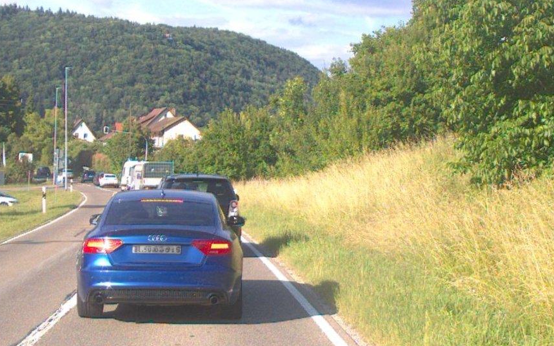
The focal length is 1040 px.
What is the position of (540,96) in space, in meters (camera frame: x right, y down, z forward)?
(5.61, -1.55, 22.18)

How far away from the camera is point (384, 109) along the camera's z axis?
5128 centimetres

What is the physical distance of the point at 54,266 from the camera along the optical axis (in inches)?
711

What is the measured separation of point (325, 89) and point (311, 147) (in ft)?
9.21

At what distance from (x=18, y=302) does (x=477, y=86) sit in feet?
44.0

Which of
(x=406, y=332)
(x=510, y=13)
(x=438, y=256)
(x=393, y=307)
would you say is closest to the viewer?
(x=406, y=332)

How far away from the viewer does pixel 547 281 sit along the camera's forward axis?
10777 mm

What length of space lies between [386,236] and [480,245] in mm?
4422

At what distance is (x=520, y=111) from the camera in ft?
74.0

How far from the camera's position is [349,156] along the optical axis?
146ft

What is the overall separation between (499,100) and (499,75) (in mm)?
557

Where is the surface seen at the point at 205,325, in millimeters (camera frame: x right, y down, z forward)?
(-752, 1533, 10947)

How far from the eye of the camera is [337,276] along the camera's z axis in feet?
49.9

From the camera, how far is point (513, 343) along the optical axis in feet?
28.8

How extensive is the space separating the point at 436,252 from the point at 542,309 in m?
4.67

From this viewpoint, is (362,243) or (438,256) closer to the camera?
(438,256)

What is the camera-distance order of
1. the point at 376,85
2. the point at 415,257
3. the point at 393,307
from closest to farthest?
the point at 393,307 < the point at 415,257 < the point at 376,85

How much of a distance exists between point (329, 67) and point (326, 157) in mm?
5177

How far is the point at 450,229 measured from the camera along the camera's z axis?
16.9 metres

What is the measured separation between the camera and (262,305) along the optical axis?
42.4 ft

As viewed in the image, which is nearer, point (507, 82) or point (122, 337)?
point (122, 337)

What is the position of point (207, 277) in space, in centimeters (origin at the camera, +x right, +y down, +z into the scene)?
(-70, 101, 1059)

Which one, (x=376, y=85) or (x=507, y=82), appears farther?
(x=376, y=85)
